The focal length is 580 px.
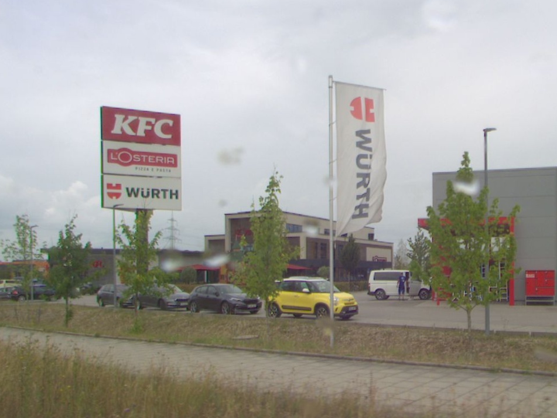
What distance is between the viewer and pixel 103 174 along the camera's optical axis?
6665cm

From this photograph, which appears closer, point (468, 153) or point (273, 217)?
point (468, 153)

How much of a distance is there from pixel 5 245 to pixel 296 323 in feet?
64.9

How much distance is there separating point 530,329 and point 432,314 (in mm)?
6859

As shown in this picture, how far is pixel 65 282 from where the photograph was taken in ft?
90.6

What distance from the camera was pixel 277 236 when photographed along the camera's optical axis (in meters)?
18.9

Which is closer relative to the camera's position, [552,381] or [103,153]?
[552,381]

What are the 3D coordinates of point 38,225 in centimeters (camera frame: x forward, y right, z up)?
(3555, -1345, -103)

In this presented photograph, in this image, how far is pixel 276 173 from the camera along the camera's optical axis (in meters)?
17.9

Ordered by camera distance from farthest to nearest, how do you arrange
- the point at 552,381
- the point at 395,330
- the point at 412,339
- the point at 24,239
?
1. the point at 24,239
2. the point at 395,330
3. the point at 412,339
4. the point at 552,381

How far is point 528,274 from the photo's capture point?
26739mm

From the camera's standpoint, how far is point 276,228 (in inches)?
688

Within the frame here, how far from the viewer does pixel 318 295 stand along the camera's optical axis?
22.7 meters

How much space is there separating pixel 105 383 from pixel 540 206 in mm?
24956

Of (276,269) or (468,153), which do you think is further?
(276,269)

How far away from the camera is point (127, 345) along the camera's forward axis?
12872 millimetres

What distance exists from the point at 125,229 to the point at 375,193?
38.2 ft

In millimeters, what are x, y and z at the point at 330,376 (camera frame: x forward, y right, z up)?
(8027, 733, -2288)

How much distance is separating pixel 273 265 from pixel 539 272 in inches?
619

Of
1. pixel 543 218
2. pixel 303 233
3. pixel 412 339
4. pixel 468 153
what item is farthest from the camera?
pixel 303 233

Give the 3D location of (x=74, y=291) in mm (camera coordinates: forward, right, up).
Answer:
(29084, -9569, -3852)

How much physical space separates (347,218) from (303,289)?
8386mm

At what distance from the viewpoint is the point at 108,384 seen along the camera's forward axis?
756 cm
